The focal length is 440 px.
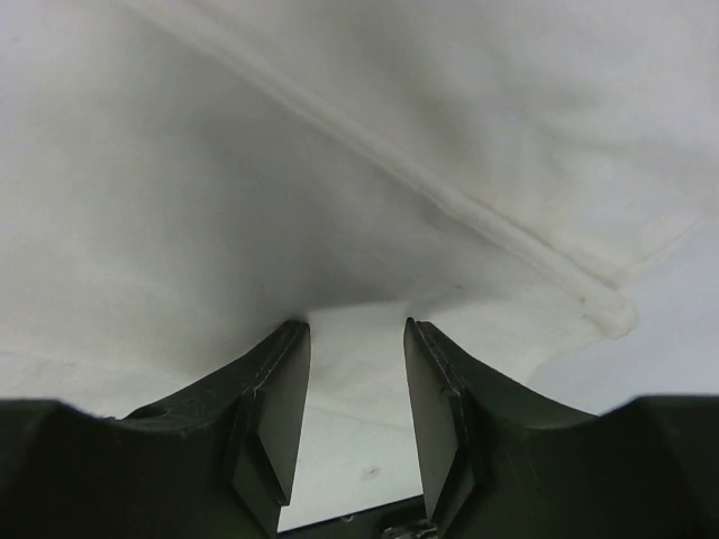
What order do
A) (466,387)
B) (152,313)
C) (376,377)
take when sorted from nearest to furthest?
(466,387), (152,313), (376,377)

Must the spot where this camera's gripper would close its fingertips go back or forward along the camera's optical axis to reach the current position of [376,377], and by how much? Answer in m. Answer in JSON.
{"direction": "forward", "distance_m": 0.035}

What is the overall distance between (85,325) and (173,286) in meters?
0.028

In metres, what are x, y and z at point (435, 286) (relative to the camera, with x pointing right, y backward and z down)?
(0.027, -0.154, 0.007)

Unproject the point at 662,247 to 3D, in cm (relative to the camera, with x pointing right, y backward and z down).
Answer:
(12.4, -17.8, -0.8)

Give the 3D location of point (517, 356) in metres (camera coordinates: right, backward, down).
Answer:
(0.074, -0.204, 0.041)

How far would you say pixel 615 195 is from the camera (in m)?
0.149

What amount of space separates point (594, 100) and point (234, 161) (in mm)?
98

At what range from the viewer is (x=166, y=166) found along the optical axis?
101mm

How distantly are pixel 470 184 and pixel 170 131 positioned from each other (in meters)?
0.080

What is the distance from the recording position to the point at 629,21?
0.353ft

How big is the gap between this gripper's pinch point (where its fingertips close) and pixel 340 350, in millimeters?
20

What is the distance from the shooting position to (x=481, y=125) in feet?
0.381

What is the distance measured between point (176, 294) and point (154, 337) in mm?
19

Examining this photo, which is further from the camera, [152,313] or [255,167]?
[152,313]

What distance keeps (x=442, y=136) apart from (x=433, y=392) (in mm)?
65

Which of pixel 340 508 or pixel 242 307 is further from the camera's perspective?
pixel 340 508

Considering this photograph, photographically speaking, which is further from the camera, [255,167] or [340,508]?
[340,508]

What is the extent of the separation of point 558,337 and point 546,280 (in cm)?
4.7

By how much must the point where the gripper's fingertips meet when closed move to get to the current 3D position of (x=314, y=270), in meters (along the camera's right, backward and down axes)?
(-0.010, 0.015, -0.018)

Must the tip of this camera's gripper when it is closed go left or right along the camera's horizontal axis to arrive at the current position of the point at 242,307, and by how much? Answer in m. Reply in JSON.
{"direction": "left", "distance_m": 0.033}

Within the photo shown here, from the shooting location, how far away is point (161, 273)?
0.120 m

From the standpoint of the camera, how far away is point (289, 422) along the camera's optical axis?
0.107 meters

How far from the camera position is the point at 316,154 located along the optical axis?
10.9cm

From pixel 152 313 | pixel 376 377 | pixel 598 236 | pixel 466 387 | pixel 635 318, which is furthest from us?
pixel 635 318

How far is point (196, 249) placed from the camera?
4.65 inches

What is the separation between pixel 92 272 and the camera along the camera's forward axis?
11.4 cm
